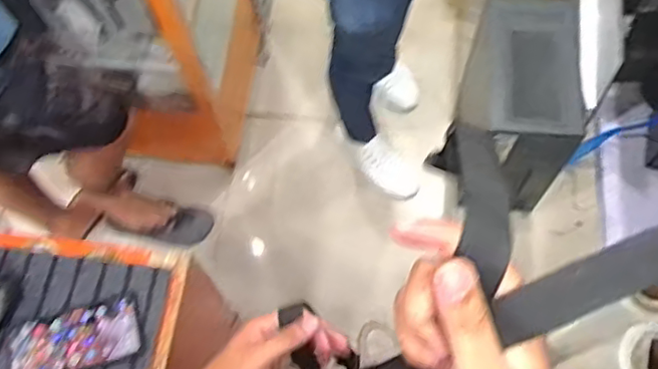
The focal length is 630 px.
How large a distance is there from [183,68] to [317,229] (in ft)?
2.109

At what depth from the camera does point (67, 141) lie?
1170mm

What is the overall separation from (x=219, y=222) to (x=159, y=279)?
2.973 feet

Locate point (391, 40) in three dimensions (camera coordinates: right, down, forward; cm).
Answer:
(12.9, -29.7, 129.4)

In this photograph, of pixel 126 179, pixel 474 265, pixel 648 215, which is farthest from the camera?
pixel 126 179

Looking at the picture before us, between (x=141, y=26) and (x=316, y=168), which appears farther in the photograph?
(x=316, y=168)

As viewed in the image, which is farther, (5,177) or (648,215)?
(648,215)

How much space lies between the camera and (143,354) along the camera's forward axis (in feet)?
2.706

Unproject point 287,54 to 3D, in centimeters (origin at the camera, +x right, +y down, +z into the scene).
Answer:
(-13.4, -41.8, 202.3)

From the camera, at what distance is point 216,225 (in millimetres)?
1769

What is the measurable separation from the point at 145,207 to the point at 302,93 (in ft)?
1.993

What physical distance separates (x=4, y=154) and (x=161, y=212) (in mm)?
695

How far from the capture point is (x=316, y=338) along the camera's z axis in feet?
1.949

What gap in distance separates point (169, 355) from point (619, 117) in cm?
142.9

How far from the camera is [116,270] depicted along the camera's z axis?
879mm

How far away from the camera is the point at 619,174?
5.535 feet

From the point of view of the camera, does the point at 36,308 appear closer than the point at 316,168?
Yes

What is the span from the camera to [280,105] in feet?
6.580

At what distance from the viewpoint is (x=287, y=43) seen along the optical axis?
2047mm

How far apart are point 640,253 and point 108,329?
0.703 m

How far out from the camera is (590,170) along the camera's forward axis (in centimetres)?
176.9

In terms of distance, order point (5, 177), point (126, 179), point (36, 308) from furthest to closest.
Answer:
point (126, 179)
point (5, 177)
point (36, 308)

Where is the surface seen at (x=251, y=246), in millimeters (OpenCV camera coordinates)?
(-215, 171, 1753)
